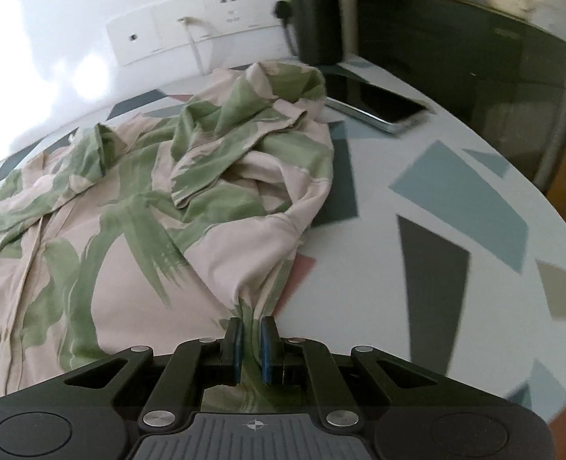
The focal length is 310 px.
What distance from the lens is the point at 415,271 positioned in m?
0.189

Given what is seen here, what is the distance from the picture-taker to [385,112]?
1.010ft

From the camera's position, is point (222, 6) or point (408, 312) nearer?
point (408, 312)

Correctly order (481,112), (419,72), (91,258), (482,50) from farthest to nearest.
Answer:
(419,72) > (481,112) > (482,50) > (91,258)

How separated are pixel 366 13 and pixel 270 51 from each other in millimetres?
189

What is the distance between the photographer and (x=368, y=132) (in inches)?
11.91

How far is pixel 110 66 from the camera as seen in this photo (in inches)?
16.49

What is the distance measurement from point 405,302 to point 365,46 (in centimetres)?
49.8

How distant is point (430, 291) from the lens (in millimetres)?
178

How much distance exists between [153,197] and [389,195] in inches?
7.40

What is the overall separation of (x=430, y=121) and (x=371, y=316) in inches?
10.15

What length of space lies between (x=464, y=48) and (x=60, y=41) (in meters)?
0.601

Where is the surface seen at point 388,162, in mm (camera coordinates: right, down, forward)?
(96, -62, 267)

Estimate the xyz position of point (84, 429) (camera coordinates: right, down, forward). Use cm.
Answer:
(-3.9, 3.9, 4.3)

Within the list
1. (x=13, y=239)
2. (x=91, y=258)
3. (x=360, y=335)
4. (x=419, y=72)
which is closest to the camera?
(x=360, y=335)

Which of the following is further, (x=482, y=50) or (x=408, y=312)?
(x=482, y=50)

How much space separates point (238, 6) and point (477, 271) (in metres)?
0.506

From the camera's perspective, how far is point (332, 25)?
403 mm

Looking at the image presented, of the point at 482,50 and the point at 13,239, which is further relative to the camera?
the point at 482,50

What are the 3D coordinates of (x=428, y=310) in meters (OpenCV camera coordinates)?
(0.089, 0.047, 0.169)

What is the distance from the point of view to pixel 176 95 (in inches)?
17.34

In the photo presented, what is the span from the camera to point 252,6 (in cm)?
42.6

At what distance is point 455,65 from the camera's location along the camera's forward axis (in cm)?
31.7
